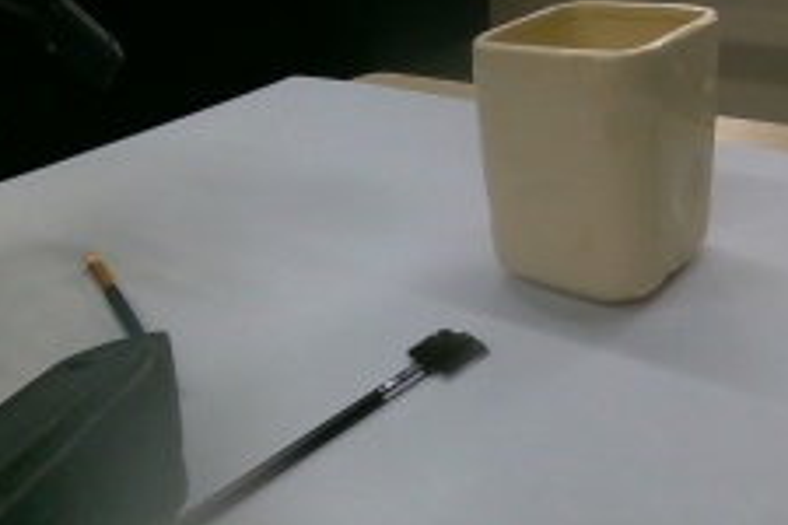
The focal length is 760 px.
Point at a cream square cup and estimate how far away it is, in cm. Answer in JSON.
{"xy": [593, 152], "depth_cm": 28.8}
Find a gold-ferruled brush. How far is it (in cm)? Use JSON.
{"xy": [110, 292], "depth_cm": 38.1}
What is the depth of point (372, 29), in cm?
124.4
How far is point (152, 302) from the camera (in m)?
0.378
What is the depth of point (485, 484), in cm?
24.9
